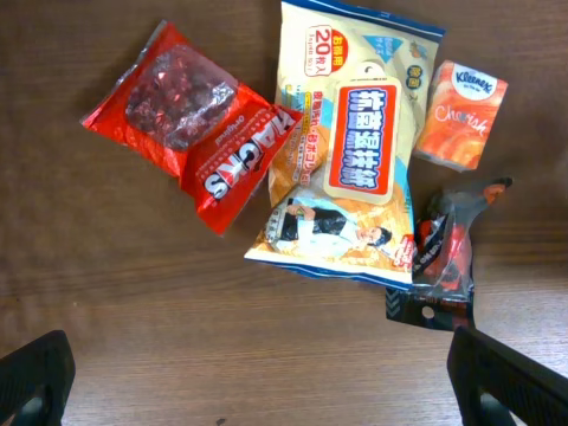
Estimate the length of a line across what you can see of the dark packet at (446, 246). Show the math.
Physical span ≈ 11.8 cm
Opposite edges: (425, 327), (462, 188)
Apparent span = √((462 − 425)² + (327 − 188)²) = 144 px
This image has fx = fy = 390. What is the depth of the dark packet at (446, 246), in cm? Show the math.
Depth = focal length × physical span ÷ apparent span = 390 × 11.8 ÷ 144 = 32.0 cm
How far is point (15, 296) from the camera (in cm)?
34.0
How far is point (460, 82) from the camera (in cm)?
29.9
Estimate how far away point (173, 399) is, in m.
0.338
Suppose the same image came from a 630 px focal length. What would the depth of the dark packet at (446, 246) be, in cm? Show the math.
Depth = focal length × physical span ÷ apparent span = 630 × 11.8 ÷ 144 = 51.6 cm
